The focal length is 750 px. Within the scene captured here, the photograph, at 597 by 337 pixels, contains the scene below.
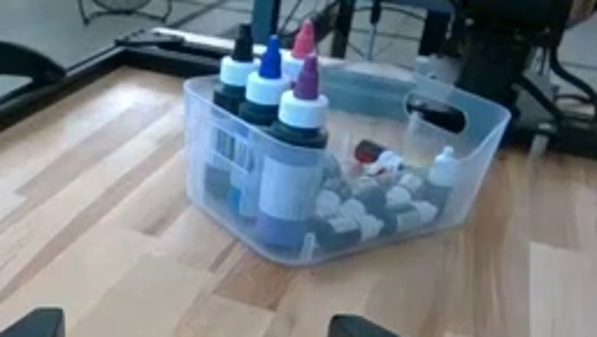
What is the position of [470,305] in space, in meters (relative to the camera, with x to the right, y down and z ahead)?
(0.099, 0.082, 0.472)

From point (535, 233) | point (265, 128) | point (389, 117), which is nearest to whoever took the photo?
point (265, 128)

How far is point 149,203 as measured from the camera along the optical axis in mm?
529

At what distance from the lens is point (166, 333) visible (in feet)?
1.282

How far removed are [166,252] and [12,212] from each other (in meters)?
0.111

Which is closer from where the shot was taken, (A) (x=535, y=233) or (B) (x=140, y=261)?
(B) (x=140, y=261)

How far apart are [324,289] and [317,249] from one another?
0.105 ft

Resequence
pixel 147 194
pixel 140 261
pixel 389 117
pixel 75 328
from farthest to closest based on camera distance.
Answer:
pixel 389 117, pixel 147 194, pixel 140 261, pixel 75 328

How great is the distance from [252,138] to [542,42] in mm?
359

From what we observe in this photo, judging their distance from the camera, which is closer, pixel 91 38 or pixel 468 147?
pixel 468 147

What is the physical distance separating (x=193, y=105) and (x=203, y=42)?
40.4 cm

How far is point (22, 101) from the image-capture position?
63.4 centimetres

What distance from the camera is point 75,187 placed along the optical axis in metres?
0.534

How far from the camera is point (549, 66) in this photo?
0.784m

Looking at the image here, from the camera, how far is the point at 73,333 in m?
0.375

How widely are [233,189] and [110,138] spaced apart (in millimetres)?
185

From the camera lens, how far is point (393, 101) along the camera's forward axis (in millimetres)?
720

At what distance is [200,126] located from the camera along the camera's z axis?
506mm

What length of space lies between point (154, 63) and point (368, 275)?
432 mm

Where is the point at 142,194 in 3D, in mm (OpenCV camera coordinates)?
(-114, 18, 540)

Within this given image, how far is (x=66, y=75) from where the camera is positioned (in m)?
0.694

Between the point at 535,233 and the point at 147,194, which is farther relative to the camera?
the point at 535,233

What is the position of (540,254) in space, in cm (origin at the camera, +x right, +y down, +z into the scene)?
(16.0, 6.0, 55.3)
